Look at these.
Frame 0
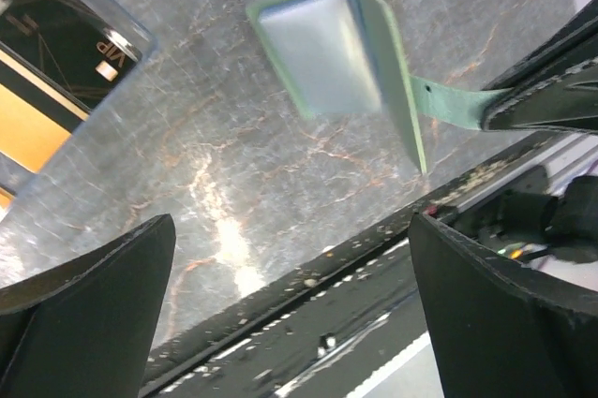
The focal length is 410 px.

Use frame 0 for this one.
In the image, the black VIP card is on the left.
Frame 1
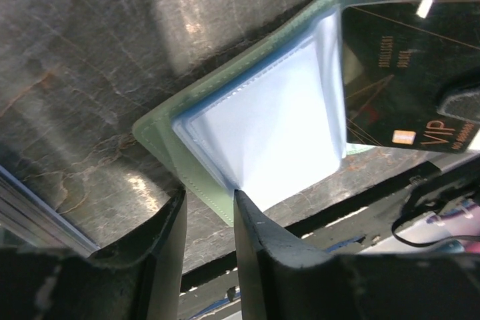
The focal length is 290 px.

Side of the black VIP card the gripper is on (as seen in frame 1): left
